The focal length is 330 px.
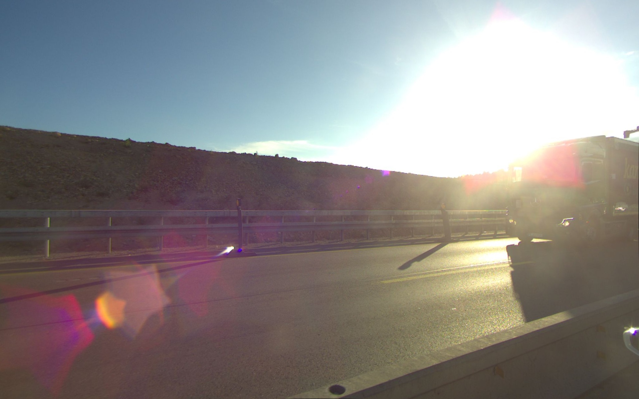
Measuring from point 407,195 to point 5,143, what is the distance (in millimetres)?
23021

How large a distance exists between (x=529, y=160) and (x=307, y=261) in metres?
10.6

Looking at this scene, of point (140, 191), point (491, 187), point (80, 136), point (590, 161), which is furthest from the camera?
point (491, 187)

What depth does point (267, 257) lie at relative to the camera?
8.32 metres

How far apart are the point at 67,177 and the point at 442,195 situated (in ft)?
81.4

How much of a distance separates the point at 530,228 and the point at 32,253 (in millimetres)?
16300

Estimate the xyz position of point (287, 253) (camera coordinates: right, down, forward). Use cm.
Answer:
(-94, 135, 888)

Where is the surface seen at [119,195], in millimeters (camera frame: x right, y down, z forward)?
(-8769, -263, 14221)

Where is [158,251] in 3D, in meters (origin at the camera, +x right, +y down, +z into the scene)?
(-4.49, 1.30, 9.02)

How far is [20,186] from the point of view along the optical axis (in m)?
12.9

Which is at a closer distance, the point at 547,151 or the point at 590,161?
the point at 590,161

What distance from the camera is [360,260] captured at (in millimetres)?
8001

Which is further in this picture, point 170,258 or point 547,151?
point 547,151

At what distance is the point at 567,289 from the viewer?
225 inches

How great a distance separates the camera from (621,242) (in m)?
12.2

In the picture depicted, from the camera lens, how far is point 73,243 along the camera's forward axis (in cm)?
1094

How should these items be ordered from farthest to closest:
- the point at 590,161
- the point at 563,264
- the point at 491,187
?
1. the point at 491,187
2. the point at 590,161
3. the point at 563,264

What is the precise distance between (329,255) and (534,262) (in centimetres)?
506

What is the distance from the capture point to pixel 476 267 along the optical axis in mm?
7341

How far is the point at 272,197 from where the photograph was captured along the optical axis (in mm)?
18318

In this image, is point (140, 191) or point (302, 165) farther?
point (302, 165)

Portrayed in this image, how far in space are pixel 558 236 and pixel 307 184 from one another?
13445 mm

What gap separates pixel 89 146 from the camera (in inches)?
652
